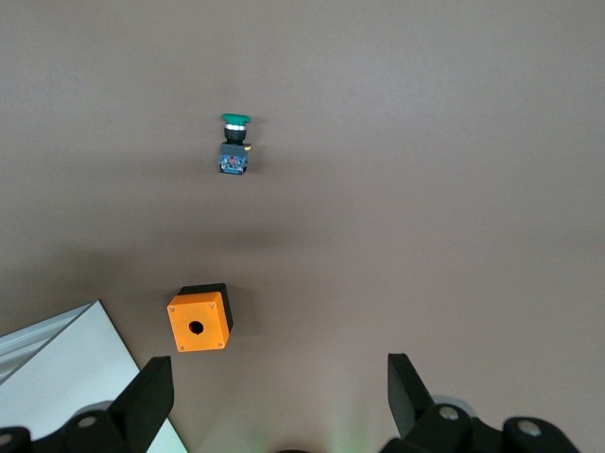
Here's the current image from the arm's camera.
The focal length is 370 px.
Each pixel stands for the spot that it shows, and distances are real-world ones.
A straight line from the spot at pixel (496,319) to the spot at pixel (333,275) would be 275 mm long.
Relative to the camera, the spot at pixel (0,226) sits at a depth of 558 mm.
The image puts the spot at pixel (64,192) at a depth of 541 mm.
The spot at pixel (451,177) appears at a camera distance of 520 mm.
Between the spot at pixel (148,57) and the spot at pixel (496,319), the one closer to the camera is the spot at pixel (148,57).
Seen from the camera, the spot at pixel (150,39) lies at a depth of 477 mm.
